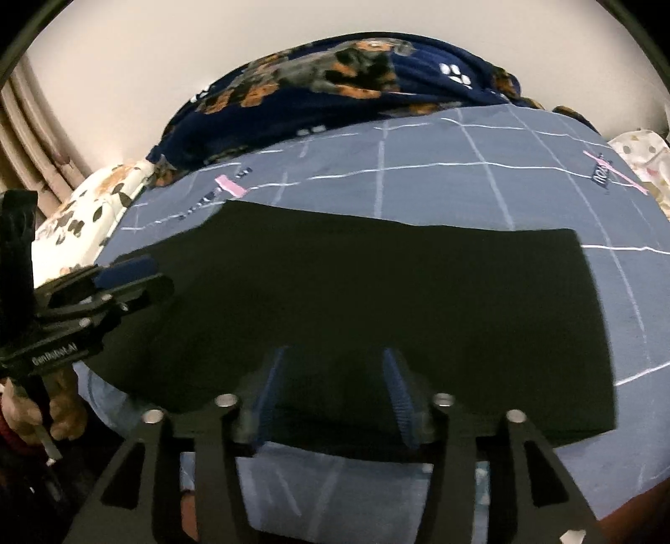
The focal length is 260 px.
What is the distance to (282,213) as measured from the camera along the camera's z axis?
24.8 centimetres

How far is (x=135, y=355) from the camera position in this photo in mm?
200

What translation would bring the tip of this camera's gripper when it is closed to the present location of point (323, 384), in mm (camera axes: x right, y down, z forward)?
(-7, 24, 17)

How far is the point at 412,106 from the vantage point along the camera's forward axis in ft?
1.114

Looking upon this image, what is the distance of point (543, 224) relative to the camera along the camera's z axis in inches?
6.86

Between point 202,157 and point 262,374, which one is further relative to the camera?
point 202,157

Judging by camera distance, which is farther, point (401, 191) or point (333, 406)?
point (401, 191)

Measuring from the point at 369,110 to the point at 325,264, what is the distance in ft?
1.022

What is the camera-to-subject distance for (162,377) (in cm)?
17.9

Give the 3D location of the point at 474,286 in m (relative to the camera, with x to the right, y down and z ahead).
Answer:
(0.093, 0.002, 0.152)

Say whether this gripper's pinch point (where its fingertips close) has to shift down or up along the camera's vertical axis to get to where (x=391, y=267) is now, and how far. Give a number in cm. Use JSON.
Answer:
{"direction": "up", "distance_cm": 4.8}

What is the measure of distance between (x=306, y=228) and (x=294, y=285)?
6.1cm

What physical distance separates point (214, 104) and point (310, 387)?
53.9 cm

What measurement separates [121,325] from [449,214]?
38.1cm

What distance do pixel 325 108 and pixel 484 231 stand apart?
0.320 metres

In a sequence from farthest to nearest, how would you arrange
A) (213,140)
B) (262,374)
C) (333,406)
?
(213,140)
(333,406)
(262,374)

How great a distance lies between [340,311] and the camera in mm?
171

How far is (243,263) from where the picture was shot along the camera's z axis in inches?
8.93

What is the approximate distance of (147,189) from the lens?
1.837 feet

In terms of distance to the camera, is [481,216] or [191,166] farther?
[191,166]

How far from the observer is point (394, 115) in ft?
1.153

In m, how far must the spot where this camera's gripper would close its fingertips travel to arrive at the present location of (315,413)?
0.042

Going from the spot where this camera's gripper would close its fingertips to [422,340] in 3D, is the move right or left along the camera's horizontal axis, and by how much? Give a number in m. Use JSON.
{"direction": "right", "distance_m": 0.052}

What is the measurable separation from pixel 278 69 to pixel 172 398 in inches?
20.63

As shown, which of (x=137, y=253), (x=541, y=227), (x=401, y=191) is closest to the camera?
(x=541, y=227)

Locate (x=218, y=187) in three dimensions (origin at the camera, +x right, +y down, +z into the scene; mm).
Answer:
(-192, -161, 377)

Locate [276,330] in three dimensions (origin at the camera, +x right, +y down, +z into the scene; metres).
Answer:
(-0.040, 0.033, 0.178)
